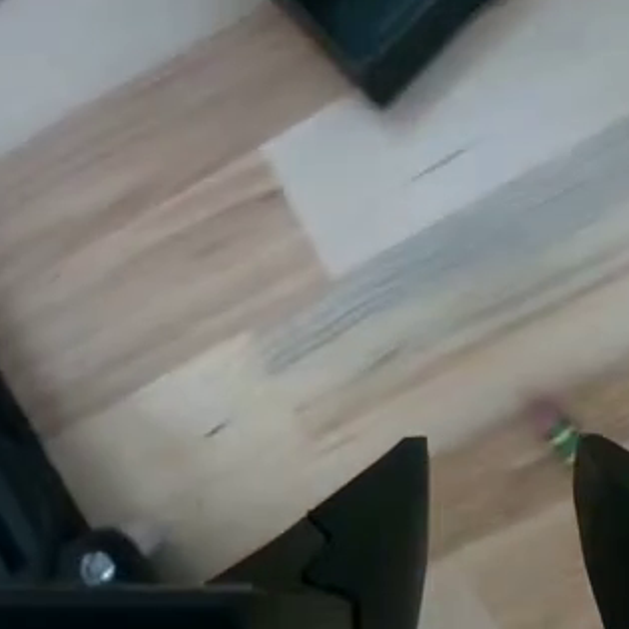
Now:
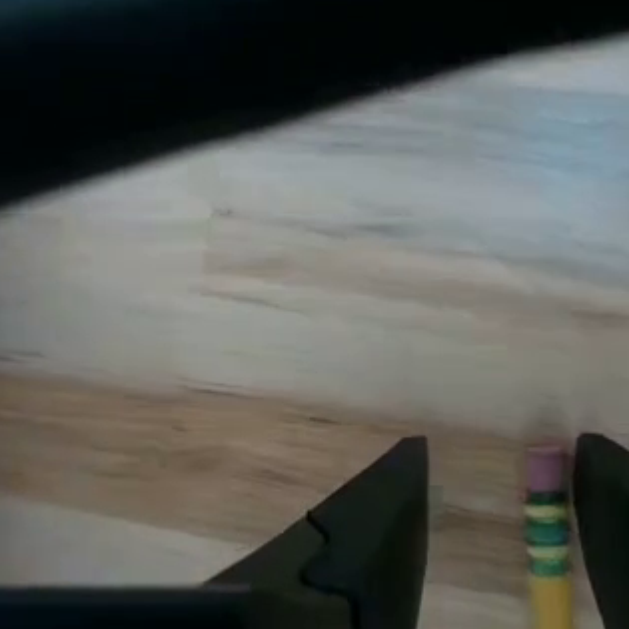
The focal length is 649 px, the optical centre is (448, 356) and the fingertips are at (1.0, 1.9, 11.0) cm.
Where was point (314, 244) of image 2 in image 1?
[354, 392]
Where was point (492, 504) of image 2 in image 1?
[529, 456]
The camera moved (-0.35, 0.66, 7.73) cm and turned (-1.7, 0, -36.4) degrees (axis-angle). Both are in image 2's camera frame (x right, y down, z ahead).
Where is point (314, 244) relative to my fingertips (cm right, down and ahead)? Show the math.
In image 1: (354, 392)
Lens distortion: small
Without the rotation = (354, 392) rotated by (1.7, 0, 36.4) degrees = (357, 311)
Parallax in y = 311 - 244 = 67 px
Pixels from centre = 311 - 356 = -45 px
Depth = (focal length × move down - pixels from centre × move ahead) / parallax = (649 × 0.66 - (-45) × 7.73) / 67 = (428.34 - (-347.85)) / 67 = 776.19 / 67 = 11.6 cm
Right of the camera = (x - centre x) × depth / focal length = (314 - 448) × 11.6 / 649 = -2.4 cm
Down from the camera = (y - centre y) × depth / focal length = (244 - 356) × 11.6 / 649 = -2.0 cm
From the fingertips = (right, down, depth) - fingertips = (-2.4, -2.0, 11.6) - (1.0, 1.9, 11.0) = (-3.4, -3.9, 0.6) cm
Between the fingers? no
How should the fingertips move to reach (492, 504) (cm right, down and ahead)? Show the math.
In image 1: (529, 456)
Lens distortion: small
Without the rotation = (529, 456) rotated by (1.7, 0, 36.4) degrees = (460, 466)
Parallax in y = 466 - 504 = -38 px
Pixels from centre = 466 - 356 = 110 px
Depth = (focal length × move down - pixels from centre × move ahead) / parallax = (649 × 0.66 - 110 × 7.73) / (-38) = (428.34 - 850.3) / (-38) = -421.96 / (-38) = 11.1 cm
Right of the camera = (x - centre x) × depth / focal length = (492 - 448) × 11.1 / 649 = 0.8 cm
Down from the camera = (y - centre y) × depth / focal length = (504 - 356) × 11.1 / 649 = 2.5 cm
From the fingertips = (right, down, depth) - fingertips = (0.8, 2.5, 11.1) - (1.0, 1.9, 11.0) = (-0.2, 0.6, 0.1) cm
Between the fingers? yes
